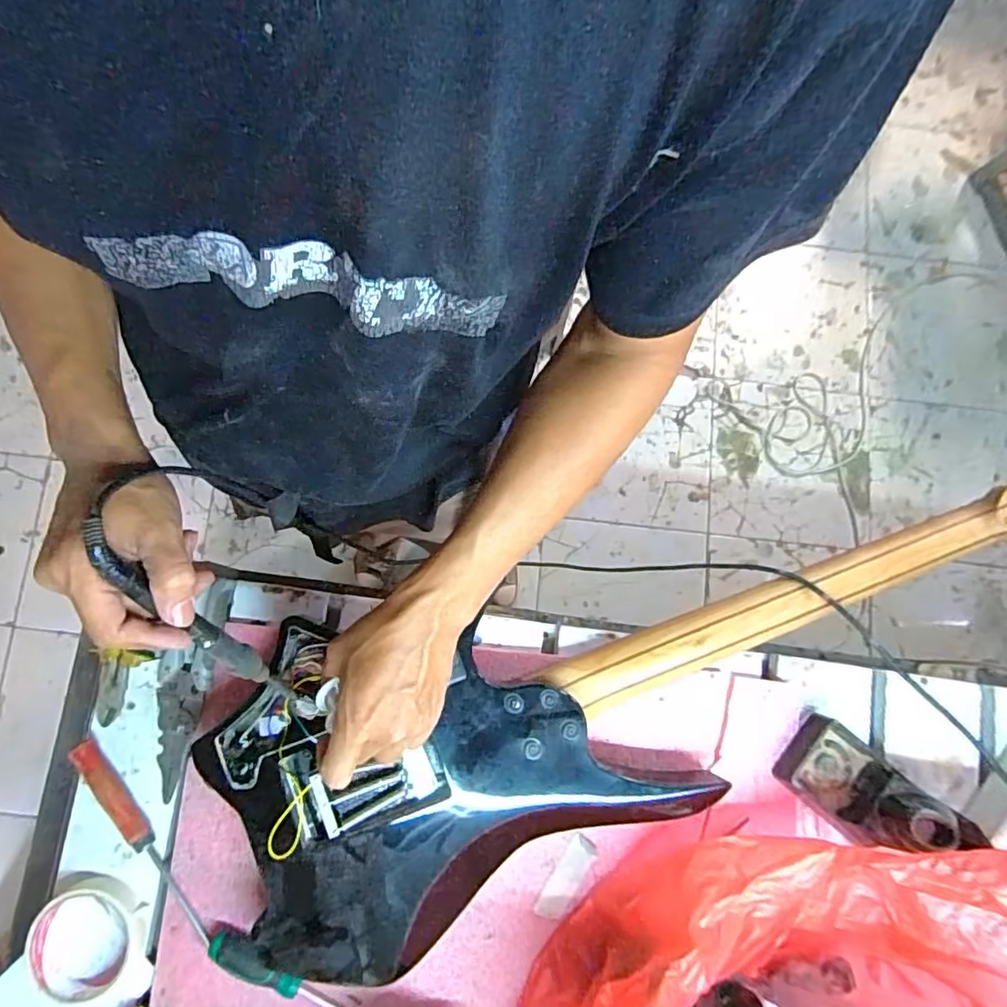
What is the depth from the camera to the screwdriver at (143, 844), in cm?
48.4
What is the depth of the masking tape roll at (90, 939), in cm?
47.2
